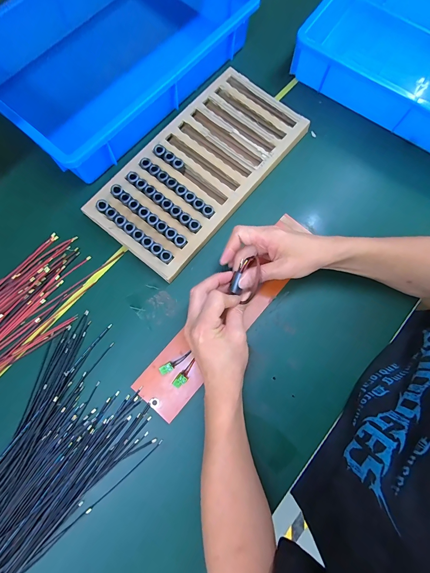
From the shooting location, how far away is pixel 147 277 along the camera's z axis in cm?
42.9

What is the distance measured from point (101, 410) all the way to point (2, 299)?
215mm

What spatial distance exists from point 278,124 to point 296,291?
0.929 ft

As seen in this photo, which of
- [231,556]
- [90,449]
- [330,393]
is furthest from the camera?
[330,393]

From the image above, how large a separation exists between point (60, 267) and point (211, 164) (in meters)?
0.284

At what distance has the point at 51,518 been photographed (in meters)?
0.347

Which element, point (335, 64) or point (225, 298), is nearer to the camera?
point (225, 298)

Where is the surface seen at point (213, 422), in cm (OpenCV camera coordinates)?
(-0.2, 16.4, 33.9)

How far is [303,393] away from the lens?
404 mm

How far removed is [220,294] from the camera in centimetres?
34.2

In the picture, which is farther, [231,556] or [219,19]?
[219,19]

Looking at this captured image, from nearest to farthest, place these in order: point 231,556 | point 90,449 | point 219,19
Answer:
point 231,556, point 90,449, point 219,19

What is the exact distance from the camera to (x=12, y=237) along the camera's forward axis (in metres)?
0.438

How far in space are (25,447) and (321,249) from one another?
463 millimetres

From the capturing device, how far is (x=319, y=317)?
16.81 inches

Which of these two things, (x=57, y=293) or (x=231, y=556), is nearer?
(x=231, y=556)

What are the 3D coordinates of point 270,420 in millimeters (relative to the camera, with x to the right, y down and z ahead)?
(76, 183, 386)

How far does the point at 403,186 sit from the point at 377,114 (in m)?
0.131

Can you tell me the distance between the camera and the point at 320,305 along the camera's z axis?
0.428 m

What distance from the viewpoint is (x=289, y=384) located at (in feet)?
1.327

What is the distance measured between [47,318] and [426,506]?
46.0cm

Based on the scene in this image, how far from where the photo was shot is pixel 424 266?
36.8 cm

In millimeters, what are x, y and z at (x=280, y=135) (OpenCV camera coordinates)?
(111, -256, 479)
